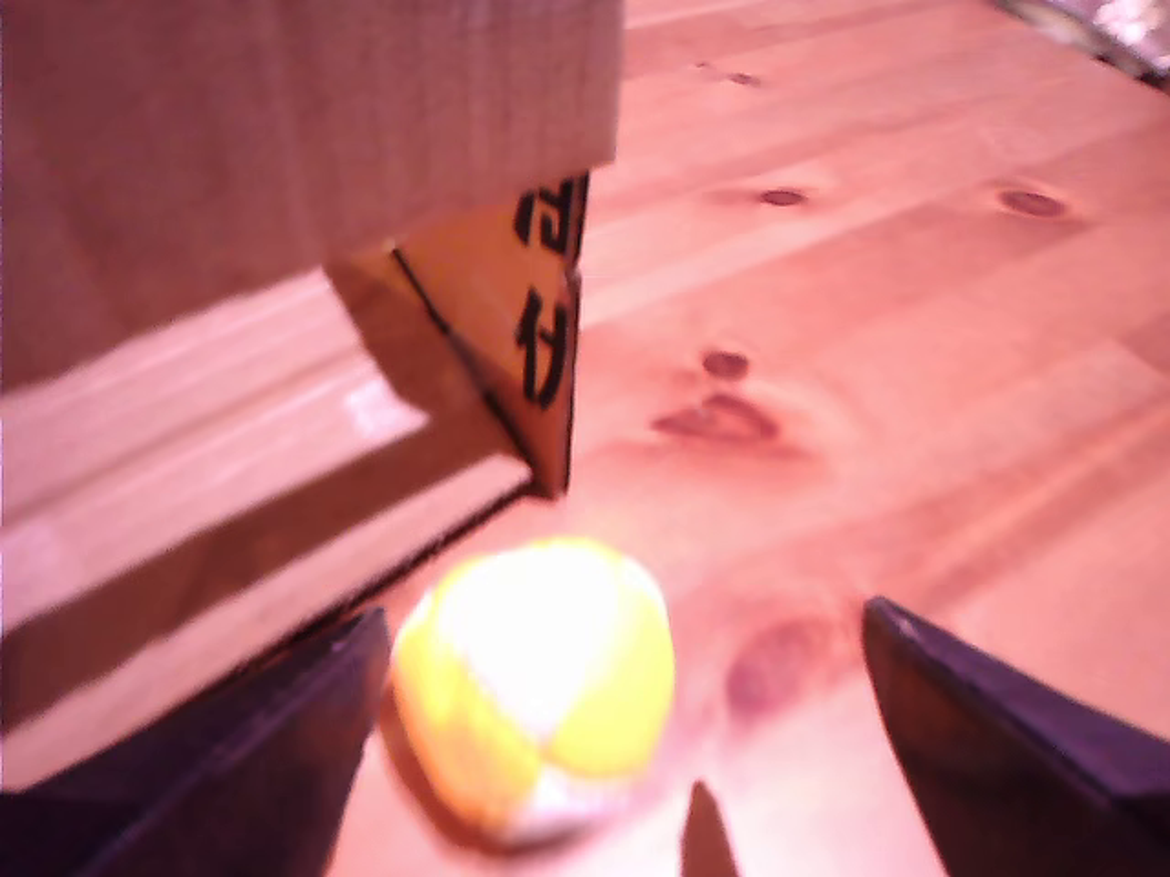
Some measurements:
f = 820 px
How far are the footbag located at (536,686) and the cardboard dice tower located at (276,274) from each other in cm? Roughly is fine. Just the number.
8
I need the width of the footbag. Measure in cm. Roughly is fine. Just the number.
5
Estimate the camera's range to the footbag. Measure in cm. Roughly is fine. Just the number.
14
